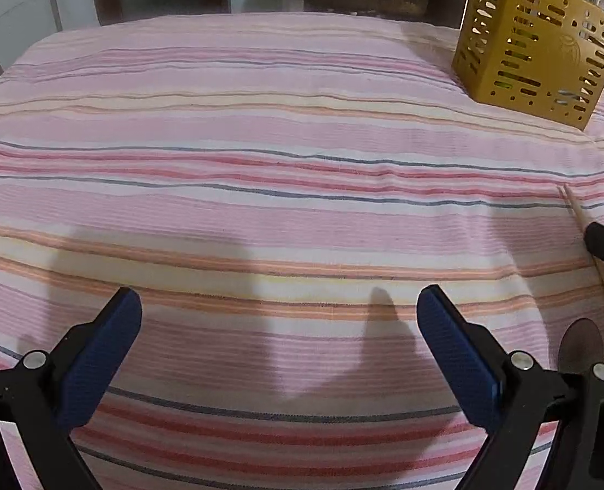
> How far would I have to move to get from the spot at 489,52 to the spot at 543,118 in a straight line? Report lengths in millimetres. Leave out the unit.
95
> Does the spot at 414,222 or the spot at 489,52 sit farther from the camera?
spot at 489,52
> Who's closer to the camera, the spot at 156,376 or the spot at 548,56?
spot at 156,376
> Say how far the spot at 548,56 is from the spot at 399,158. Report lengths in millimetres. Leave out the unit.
188
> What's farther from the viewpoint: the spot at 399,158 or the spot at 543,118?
spot at 543,118
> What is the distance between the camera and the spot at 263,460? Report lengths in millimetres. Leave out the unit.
99
